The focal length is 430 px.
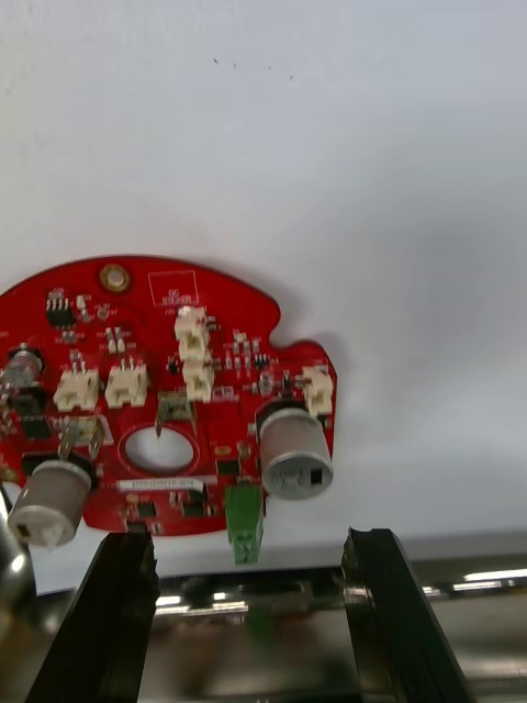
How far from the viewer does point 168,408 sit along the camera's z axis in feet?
0.344

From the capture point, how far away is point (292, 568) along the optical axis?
0.142 m

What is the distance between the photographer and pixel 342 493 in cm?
13.0

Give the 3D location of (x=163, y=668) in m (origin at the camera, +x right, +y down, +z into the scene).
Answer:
(-0.027, 0.100, 0.130)

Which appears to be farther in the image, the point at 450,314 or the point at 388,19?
the point at 450,314

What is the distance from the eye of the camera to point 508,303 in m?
0.110

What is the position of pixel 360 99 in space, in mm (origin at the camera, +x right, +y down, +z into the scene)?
(23, -51, 91)

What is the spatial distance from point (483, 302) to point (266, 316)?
5.8cm

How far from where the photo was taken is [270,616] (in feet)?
0.447

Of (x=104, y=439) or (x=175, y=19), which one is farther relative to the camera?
(x=104, y=439)

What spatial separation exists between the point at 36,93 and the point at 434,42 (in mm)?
83

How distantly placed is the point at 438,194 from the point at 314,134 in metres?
0.032

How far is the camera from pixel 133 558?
0.311 ft

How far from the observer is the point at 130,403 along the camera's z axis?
10.4 centimetres

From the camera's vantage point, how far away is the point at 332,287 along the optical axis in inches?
4.17

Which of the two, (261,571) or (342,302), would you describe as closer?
(342,302)

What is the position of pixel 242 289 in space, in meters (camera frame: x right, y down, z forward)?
(-0.002, -0.011, 0.090)

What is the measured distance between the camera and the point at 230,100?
90 mm

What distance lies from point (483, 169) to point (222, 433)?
0.289 feet

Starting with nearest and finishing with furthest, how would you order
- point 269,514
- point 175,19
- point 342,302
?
1. point 175,19
2. point 342,302
3. point 269,514

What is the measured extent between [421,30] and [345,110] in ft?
0.068

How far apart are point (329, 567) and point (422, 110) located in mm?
135

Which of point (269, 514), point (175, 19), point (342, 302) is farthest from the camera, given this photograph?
point (269, 514)
